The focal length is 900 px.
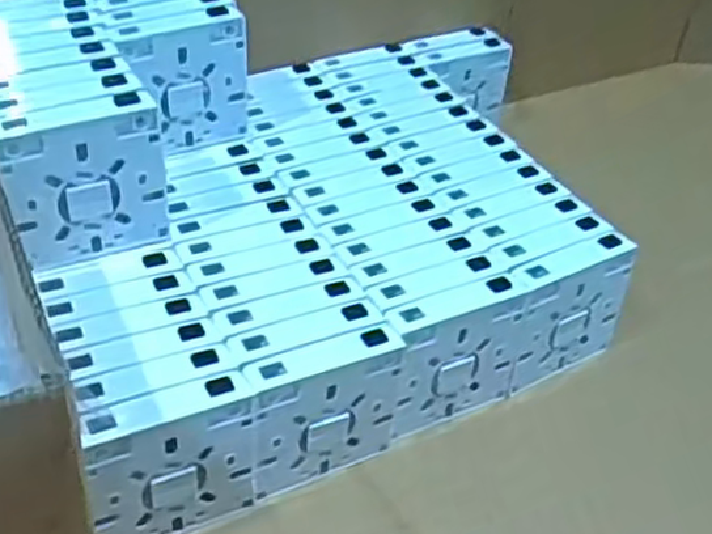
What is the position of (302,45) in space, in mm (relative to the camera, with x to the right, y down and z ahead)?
(-41, -174, 706)

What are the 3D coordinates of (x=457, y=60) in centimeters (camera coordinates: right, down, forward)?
(8.5, -17.2, 75.9)

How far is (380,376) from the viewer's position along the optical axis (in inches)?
18.82

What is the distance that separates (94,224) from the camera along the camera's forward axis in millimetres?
493

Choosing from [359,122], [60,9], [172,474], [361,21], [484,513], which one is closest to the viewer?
[172,474]

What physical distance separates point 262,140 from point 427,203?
127 mm

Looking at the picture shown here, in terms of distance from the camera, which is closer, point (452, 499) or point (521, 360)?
point (452, 499)

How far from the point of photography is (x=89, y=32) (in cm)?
53.0

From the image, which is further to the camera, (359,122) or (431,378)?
(359,122)

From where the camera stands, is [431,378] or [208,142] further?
[208,142]

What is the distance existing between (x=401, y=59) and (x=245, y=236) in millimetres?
264

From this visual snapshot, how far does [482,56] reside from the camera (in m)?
0.764

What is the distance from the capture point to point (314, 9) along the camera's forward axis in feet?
2.294

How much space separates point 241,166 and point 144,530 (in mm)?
241

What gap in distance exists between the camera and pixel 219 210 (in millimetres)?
551

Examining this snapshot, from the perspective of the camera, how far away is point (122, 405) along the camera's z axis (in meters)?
0.421

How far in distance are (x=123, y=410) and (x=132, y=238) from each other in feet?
0.406

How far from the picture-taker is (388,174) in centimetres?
59.6

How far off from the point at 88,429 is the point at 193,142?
0.248 meters

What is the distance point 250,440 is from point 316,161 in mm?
219

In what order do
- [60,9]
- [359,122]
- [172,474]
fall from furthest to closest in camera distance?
[359,122]
[60,9]
[172,474]

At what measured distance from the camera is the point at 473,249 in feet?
1.770

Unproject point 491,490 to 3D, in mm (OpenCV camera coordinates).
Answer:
(75, 124, 505)
